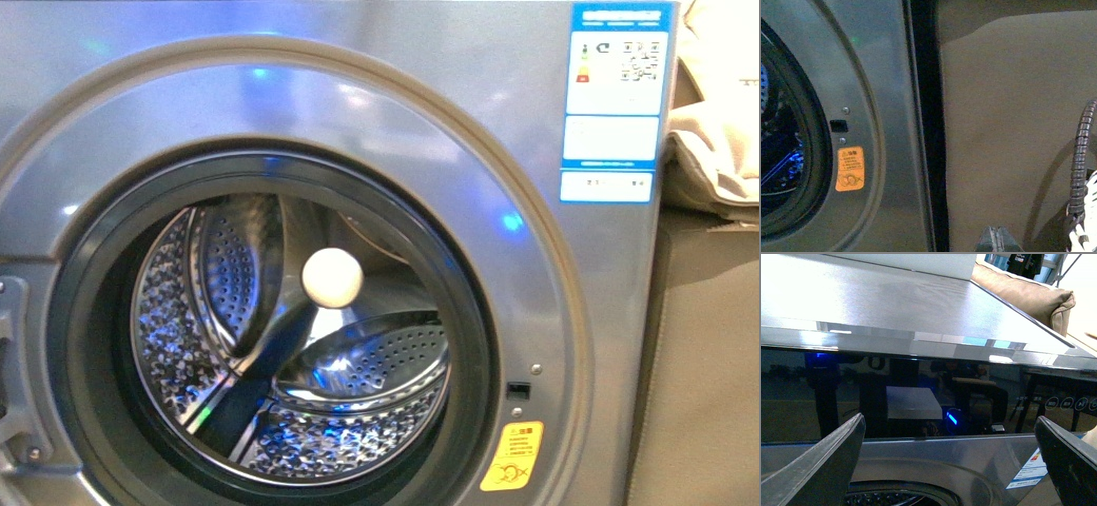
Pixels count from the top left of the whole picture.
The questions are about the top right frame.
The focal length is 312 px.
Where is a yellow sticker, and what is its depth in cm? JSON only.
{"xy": [849, 169], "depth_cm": 37.7}
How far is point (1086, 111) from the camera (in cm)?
26.2
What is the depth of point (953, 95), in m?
0.347
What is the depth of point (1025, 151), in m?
0.372
